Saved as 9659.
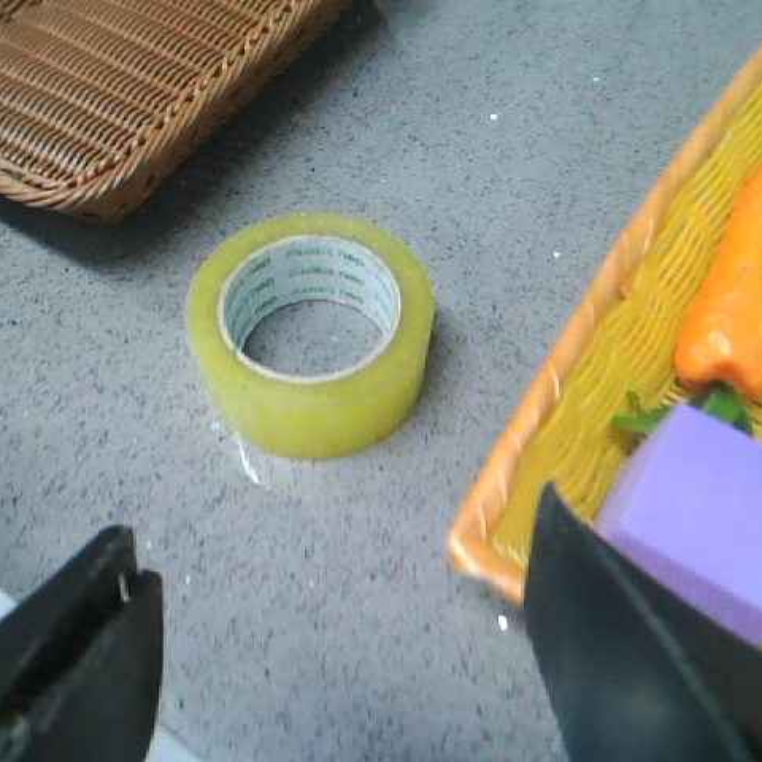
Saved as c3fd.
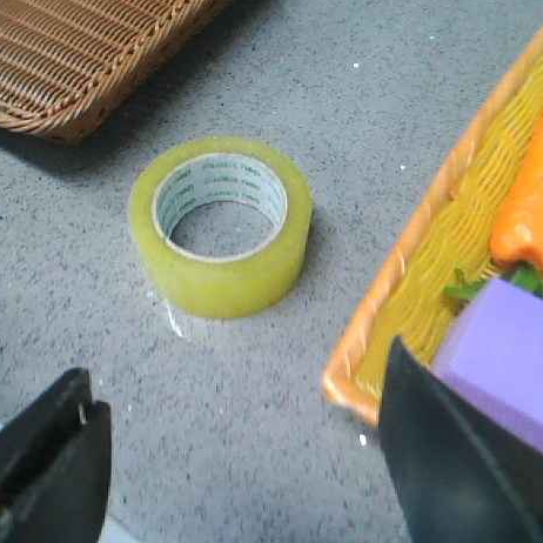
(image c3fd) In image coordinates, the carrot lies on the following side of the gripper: right.
